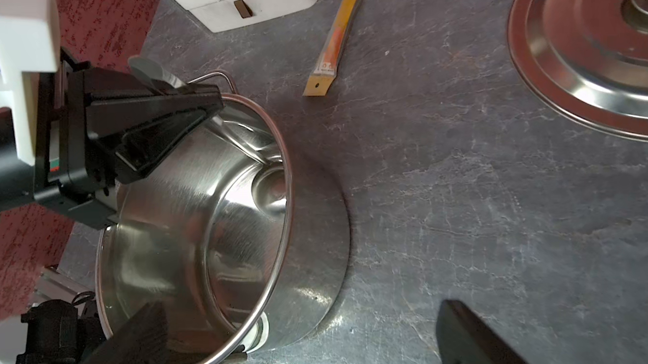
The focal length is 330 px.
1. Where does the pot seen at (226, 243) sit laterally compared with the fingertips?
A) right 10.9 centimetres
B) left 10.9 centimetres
B)
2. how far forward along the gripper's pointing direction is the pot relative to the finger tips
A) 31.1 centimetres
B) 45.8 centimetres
A)
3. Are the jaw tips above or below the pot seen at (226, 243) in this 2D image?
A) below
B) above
A)
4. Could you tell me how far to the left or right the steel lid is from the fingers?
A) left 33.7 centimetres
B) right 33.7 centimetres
B)
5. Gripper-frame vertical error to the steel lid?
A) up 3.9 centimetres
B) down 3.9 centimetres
A)
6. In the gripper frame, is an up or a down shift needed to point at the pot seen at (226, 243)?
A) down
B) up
A)
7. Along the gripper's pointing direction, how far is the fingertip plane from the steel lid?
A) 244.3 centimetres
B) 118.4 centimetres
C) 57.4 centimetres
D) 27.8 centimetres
D)
